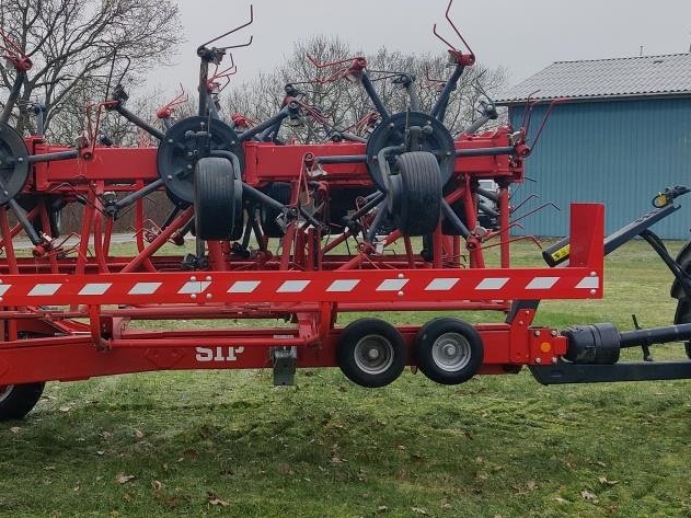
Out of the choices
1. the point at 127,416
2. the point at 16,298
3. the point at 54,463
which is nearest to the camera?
the point at 16,298

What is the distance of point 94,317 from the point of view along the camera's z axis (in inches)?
161

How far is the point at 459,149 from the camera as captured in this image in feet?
16.6

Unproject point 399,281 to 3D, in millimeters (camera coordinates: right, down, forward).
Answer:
(221, 98, 4081)

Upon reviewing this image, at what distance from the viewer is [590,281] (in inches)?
166

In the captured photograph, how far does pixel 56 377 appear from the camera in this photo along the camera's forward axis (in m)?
4.33

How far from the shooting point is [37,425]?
18.4 ft

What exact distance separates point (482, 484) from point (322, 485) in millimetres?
780

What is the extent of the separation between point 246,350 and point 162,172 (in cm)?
100

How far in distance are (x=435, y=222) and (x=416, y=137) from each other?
2.00ft

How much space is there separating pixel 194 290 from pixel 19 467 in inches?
63.3

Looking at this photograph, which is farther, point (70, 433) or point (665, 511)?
point (70, 433)

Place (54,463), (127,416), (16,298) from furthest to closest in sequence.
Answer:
1. (127,416)
2. (54,463)
3. (16,298)

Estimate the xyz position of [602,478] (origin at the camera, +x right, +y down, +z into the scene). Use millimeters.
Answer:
(1260, 1087, 4915)

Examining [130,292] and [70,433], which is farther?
[70,433]

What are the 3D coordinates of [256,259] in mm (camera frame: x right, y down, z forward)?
(-558, 0, 5939)

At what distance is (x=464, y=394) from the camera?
22.0ft

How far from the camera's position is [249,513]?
416 cm

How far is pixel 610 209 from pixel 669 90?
350 cm

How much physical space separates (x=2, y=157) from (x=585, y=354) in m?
3.03

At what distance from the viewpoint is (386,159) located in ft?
15.5

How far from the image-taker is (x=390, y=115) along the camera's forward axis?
484cm
